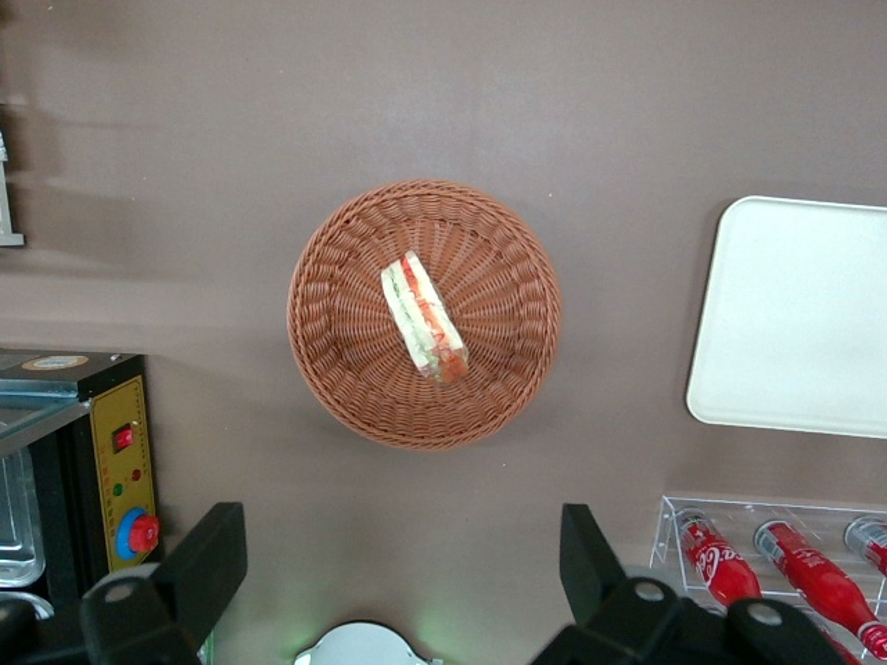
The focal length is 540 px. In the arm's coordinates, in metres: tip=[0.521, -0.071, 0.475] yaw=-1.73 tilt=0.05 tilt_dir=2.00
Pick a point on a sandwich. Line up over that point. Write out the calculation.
Sandwich: pixel (426, 319)
Spot straight below the gripper: (447, 320)
Offset right in the picture ≈ -0.021 m
Offset up in the picture ≈ 0.002 m
Picture right, in the arm's axes = (cos(yaw), sin(yaw)) = (cos(-1.73), sin(-1.73)) = (-0.159, -0.987)
Picture up, in the arm's axes = (-sin(yaw), cos(yaw)) = (0.987, -0.159)
Move = offset right * picture right + offset up * picture up = -0.021 * (-0.159, -0.987) + 0.002 * (0.987, -0.159) = (0.005, 0.020) m
New position = tip + move = (0.521, -0.071) + (0.005, 0.020) = (0.526, -0.051) m
Distance to move = sqrt(0.005^2 + 0.020^2) = 0.021 m
Lined up before moving (within 0.02 m)? 0.021 >= 0.02, so no
